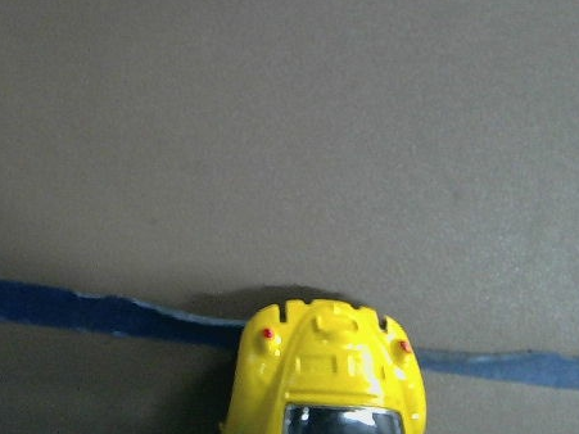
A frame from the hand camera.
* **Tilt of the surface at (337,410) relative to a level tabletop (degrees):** 34°
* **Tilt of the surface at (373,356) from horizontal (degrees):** 46°
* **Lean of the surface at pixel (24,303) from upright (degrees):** 90°
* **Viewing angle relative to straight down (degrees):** 14°
